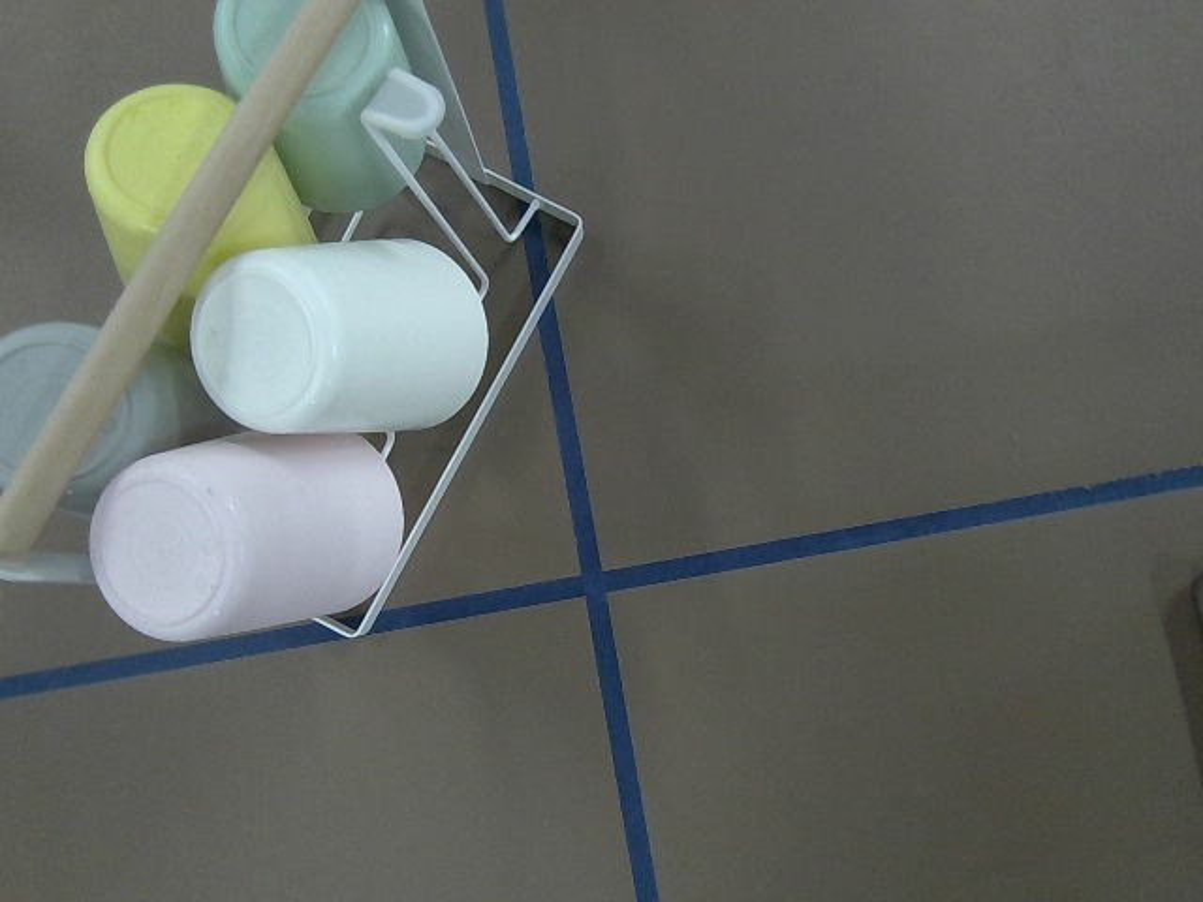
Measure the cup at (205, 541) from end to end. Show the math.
Physical size ≈ 10.0 cm
Opposite edges: (95, 566), (399, 498)
Size in the image = √((399 − 95)² + (566 − 498)²) = 312 px
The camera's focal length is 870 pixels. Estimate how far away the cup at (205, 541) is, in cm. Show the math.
Distance = focal length × physical size / size in the image = 870 × 10.0 / 312 = 27.9 cm
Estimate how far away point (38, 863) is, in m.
0.406
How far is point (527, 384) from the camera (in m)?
0.425
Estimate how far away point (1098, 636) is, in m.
0.397
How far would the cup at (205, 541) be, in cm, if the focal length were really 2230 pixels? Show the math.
Distance = focal length × physical size / size in the image = 2230 × 10.0 / 312 = 71.5 cm
